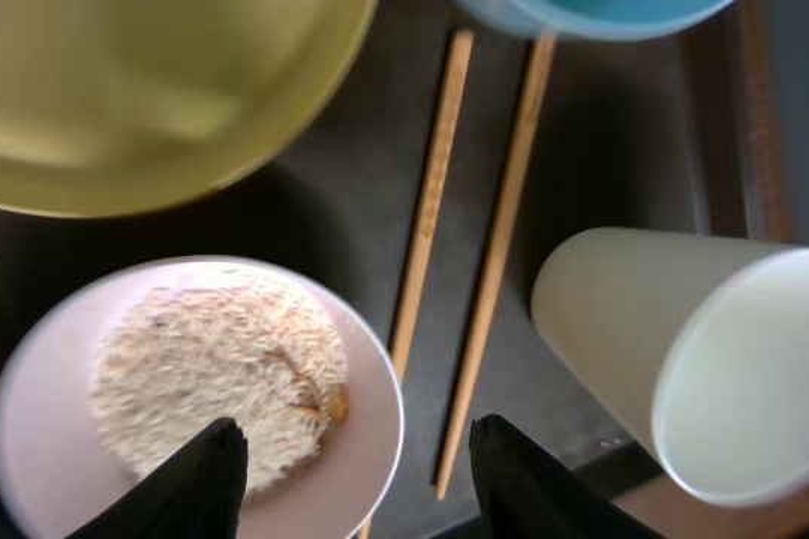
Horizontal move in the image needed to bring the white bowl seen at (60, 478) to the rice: right.
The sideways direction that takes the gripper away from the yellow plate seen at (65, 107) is right.
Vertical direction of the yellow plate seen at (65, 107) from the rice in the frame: up
